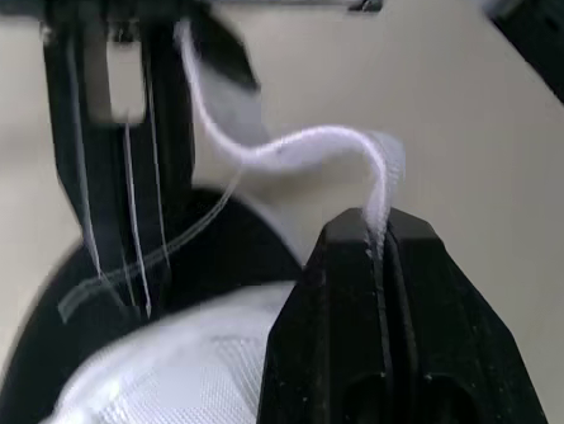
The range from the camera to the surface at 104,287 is 129mm.
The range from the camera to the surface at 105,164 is 116mm.
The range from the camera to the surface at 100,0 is 94mm.
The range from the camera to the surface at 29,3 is 95mm.
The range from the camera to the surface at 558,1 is 307mm.
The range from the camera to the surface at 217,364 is 104mm.
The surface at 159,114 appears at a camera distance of 115mm.
